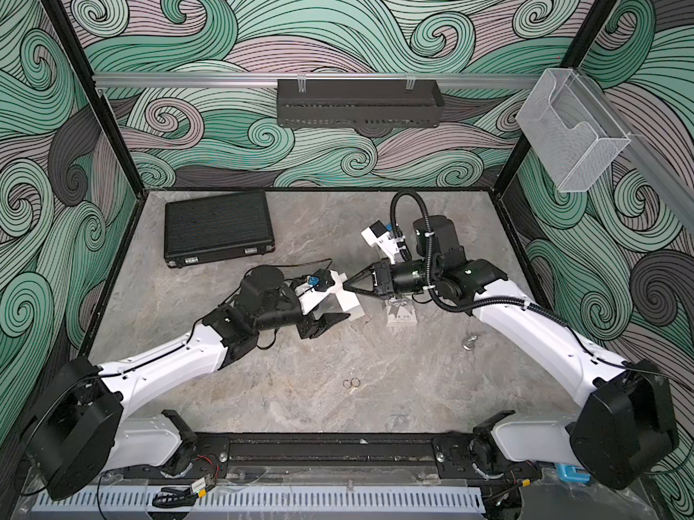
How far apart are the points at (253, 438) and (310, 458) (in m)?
0.122
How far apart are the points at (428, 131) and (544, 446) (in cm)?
83.0
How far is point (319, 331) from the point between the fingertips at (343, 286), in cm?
9.9
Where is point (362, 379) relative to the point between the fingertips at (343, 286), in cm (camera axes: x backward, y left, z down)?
-11.5, -5.5, 23.0
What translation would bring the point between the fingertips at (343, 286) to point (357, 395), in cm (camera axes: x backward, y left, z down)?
-9.2, -4.1, 25.7
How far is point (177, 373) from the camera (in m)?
0.511
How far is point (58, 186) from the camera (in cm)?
87.6
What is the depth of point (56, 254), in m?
0.869
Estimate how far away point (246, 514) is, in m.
0.693
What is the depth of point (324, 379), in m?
0.852
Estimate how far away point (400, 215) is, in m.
1.170
